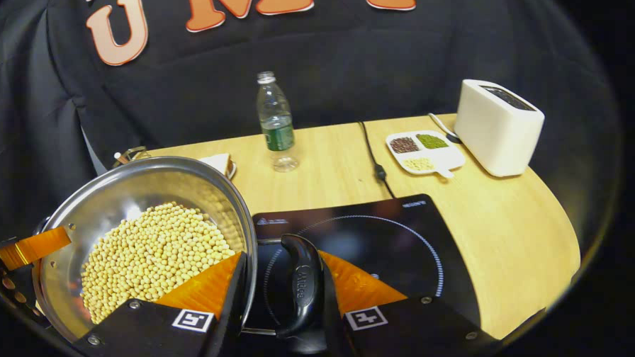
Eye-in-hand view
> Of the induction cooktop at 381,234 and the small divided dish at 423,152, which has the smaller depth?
The induction cooktop.
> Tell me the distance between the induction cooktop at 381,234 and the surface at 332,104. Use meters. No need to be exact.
0.50 meters.
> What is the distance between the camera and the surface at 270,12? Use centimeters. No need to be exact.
43 centimeters.
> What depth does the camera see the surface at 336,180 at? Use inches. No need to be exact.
18 inches.
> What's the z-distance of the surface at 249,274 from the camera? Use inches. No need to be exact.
5 inches.
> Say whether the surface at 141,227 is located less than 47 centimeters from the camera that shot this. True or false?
True.
